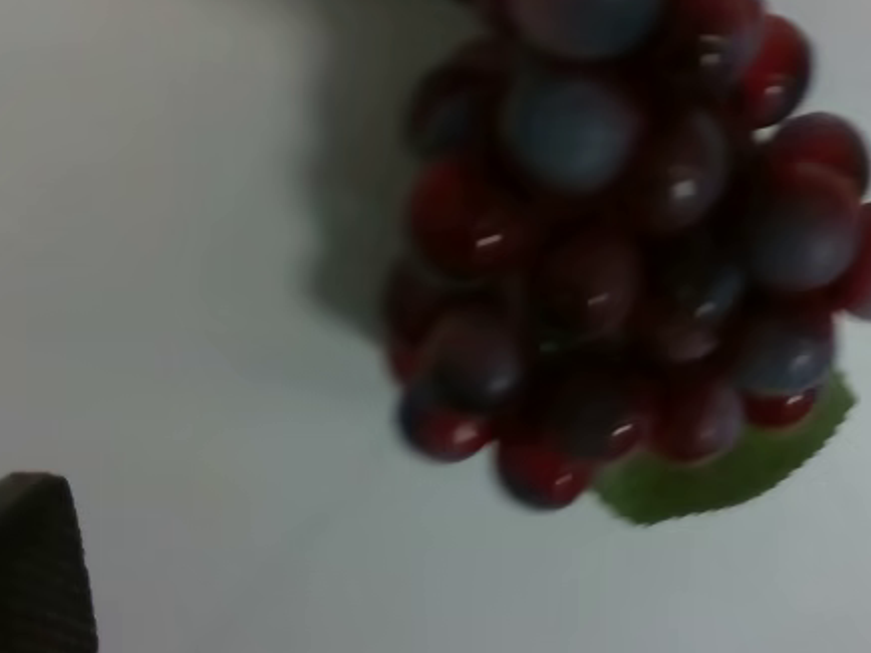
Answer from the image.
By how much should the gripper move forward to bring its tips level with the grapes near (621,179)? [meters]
0.065

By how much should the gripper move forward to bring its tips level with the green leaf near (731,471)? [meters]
0.104

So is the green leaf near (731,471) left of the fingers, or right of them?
right

